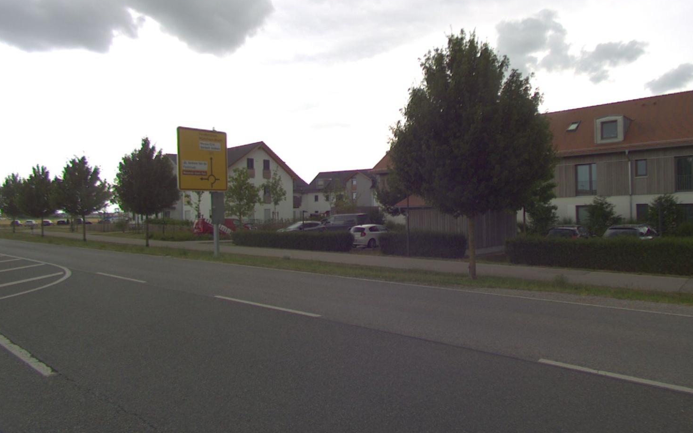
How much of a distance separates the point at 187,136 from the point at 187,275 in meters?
10.6

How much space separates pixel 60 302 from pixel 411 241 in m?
16.5

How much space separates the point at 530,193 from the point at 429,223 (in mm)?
10742

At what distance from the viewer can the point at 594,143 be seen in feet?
104

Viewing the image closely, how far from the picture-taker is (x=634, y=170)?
29.8 m

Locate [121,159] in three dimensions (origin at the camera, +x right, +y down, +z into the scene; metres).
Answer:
(-14.19, -3.53, 30.13)

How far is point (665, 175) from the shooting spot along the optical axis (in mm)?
28552

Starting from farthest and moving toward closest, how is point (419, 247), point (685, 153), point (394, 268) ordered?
point (685, 153) > point (419, 247) > point (394, 268)

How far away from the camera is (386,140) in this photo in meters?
14.5

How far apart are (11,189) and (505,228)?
56.1 meters

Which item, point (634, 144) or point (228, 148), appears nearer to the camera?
point (228, 148)

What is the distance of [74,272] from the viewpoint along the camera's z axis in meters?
13.3

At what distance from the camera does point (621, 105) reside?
34.4 m

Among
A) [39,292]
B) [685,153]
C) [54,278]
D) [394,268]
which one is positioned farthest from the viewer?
[685,153]

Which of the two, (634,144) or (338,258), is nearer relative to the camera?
(338,258)

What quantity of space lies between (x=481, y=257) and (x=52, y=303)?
18.0 m

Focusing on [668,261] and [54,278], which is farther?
[668,261]

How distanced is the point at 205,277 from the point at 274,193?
39415 millimetres

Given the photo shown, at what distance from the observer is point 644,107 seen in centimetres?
3276

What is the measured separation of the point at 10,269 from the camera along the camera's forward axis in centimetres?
1471

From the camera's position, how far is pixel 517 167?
12.7 metres

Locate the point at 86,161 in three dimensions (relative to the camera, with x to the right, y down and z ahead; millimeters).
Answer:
(-21315, -4427, 39332)

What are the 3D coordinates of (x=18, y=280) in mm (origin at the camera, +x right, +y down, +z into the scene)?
(-7882, 1497, 11655)
